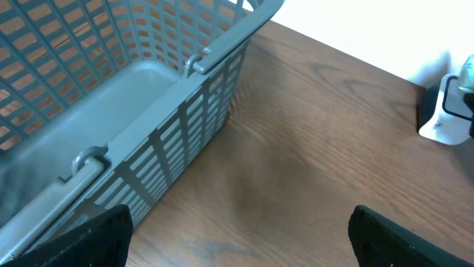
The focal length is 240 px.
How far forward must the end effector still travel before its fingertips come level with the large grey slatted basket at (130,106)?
36.0 cm along the approach axis.

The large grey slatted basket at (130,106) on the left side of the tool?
yes

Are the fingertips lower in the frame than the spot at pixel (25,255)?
No.

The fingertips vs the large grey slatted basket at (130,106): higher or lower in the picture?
In the picture, the fingertips appear lower than the large grey slatted basket at (130,106).

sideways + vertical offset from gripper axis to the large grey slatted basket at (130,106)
Move the gripper 20.7 cm left and 8.2 cm down.

